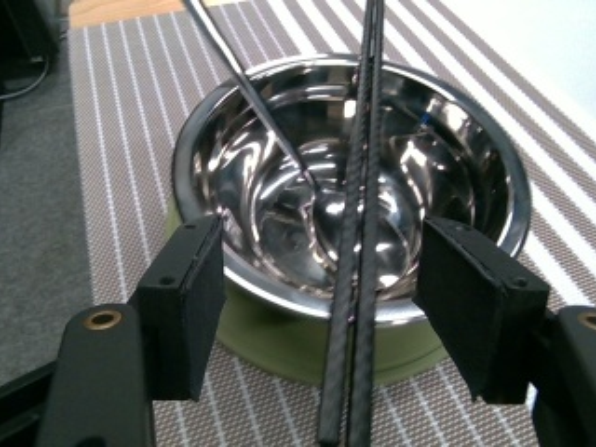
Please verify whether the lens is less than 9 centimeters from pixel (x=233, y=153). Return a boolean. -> False
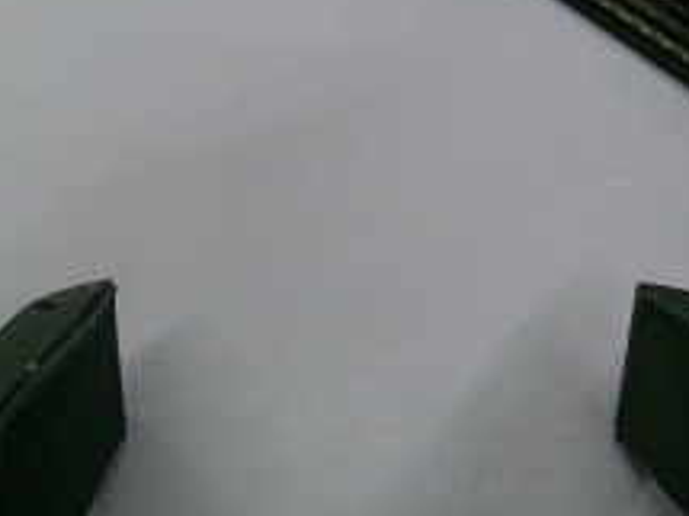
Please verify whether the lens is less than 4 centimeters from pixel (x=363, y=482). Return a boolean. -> False
